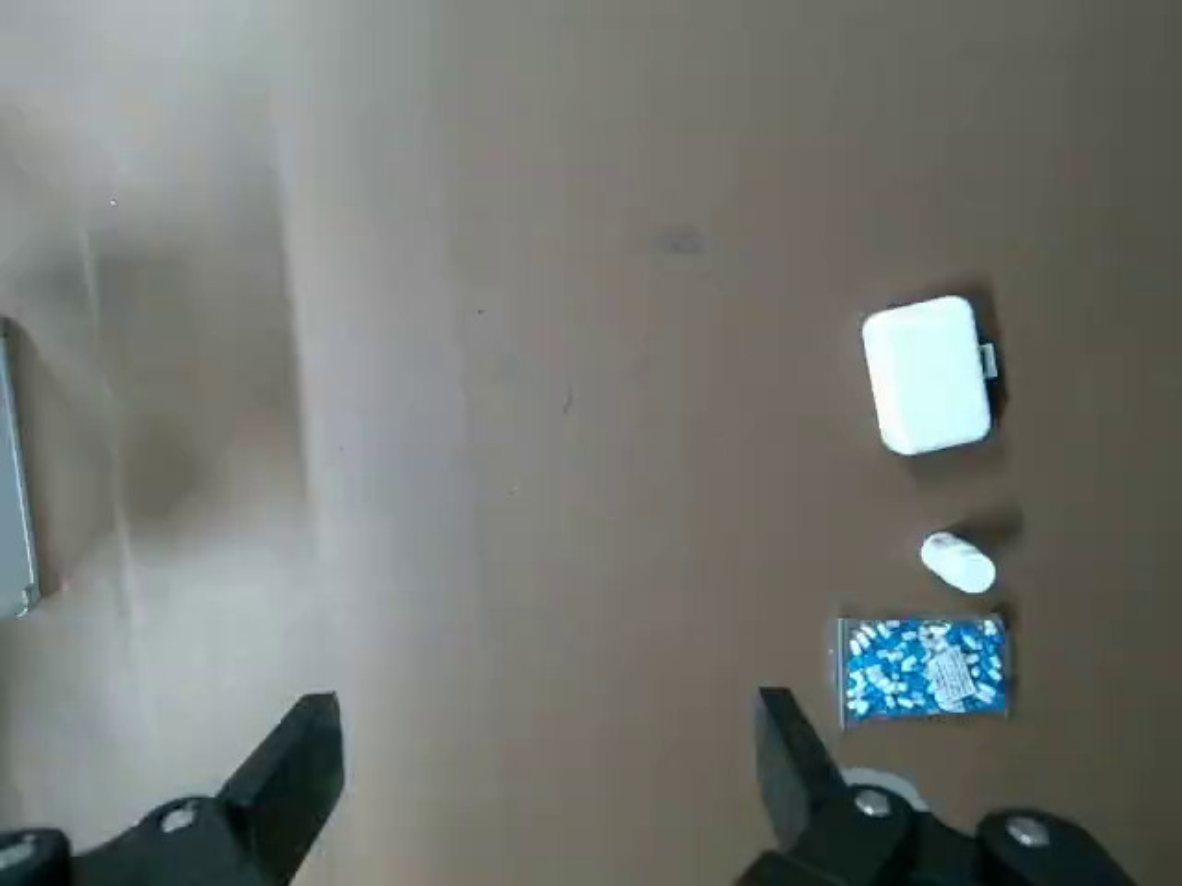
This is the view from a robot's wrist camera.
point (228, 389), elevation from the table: 0 millimeters.
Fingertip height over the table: 414 millimeters.
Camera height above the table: 561 millimeters.
